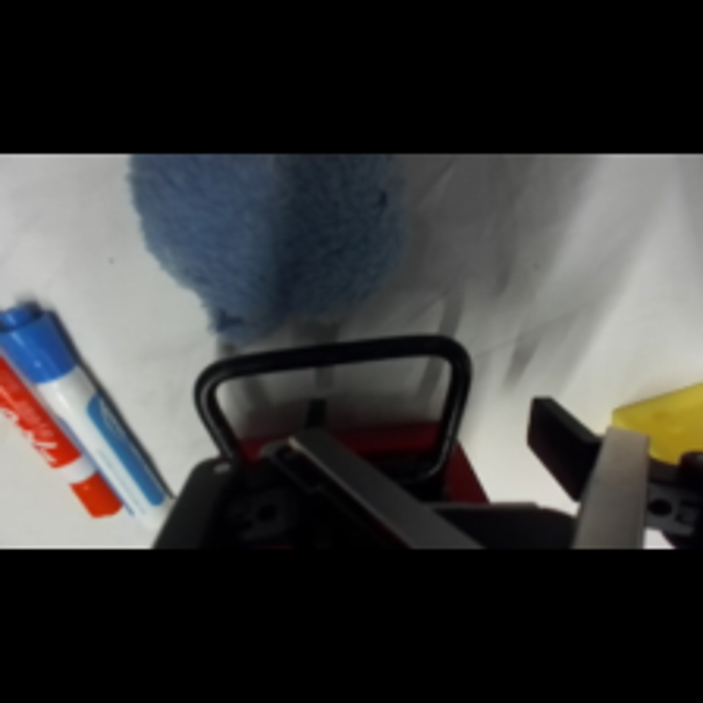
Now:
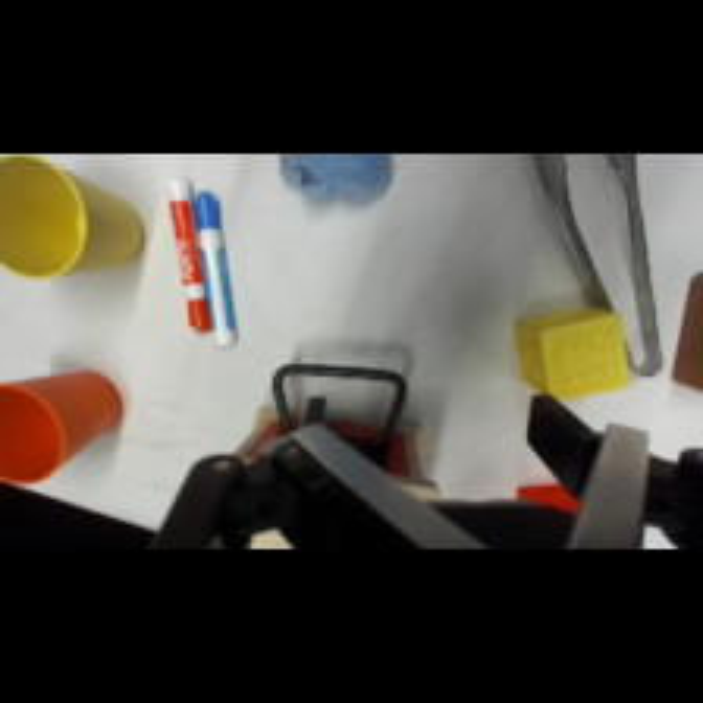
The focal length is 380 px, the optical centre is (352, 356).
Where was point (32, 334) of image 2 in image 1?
out of view
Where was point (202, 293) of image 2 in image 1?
[88, 469]
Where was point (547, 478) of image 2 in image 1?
hidden
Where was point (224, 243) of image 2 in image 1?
[97, 383]
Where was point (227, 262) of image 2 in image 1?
[116, 408]
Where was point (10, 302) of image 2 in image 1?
out of view
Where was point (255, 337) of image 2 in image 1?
hidden
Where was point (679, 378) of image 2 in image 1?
out of view
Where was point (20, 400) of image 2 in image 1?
out of view
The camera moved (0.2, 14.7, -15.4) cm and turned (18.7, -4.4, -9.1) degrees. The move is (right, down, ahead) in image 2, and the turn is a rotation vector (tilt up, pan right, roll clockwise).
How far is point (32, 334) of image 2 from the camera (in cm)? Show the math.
In image 1: out of view, so can't triangulate
Depth ≈ 35.5 cm
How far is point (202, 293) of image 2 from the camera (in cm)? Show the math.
In image 1: (88, 469)
Lens distortion: small
Corrected for the turn = (88, 469) rotated by (-18.7, 4.4, 9.1) degrees = (70, 564)
Shift in y = 564 - 293 = 271 px
Pixels from centre = 564 - 356 = 208 px
Depth = (focal length · move down - pixels from centre · move ahead) / shift = (380 · 14.7 - 208 · (-15.4)) / 271 = (5586 - (-3203.2)) / 271 = 8789.2 / 271 = 32.4 cm
